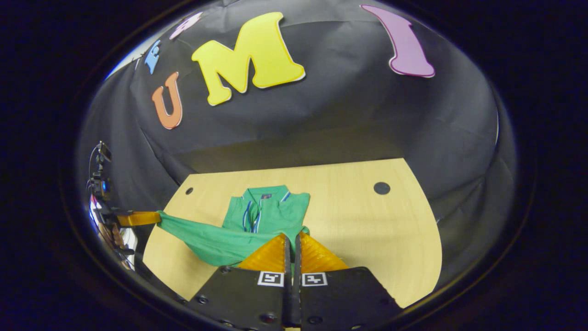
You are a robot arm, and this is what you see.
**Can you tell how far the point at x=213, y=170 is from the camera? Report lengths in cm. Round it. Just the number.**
66

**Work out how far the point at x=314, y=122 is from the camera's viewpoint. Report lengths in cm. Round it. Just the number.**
39

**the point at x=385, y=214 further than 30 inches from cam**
Nope

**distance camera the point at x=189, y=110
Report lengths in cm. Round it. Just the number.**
42

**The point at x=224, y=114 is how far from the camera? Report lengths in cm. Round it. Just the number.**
42

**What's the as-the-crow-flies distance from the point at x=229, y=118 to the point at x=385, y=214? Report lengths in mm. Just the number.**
571

